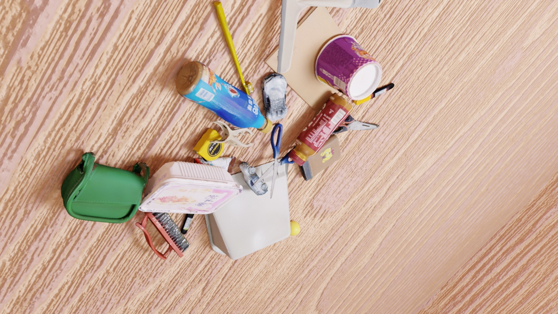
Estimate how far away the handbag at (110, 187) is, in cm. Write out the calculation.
Edge pixels: (61, 187), (144, 187)
True size across the line of sight ~ 14.9 cm
Size in the image = 144 - 61 = 83 px
Focal length ~ 400 px
Depth = focal length * true size / size in the image = 400 * 14.9 / 83 = 71.8 cm
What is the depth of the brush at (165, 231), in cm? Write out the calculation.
Edge pixels: (148, 212), (179, 256)
True size across the line of sight ~ 11.5 cm
Size in the image = sqrt((179 - 148)**2 + (256 - 212)**2) = 54 px
Depth = focal length * true size / size in the image = 400 * 11.5 / 54 = 85.2 cm
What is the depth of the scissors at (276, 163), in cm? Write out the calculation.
Edge pixels: (279, 123), (259, 183)
True size across the line of sight ~ 14.2 cm
Size in the image = sqrt((279 - 259)**2 + (183 - 123)**2) = 63 px
Depth = focal length * true size / size in the image = 400 * 14.2 / 63 = 90.2 cm
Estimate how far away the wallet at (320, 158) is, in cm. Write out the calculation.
Edge pixels: (303, 177), (339, 143)
True size across the line of sight ~ 12.3 cm
Size in the image = sqrt((339 - 303)**2 + (177 - 143)**2) = 50 px
Depth = focal length * true size / size in the image = 400 * 12.3 / 50 = 98.4 cm
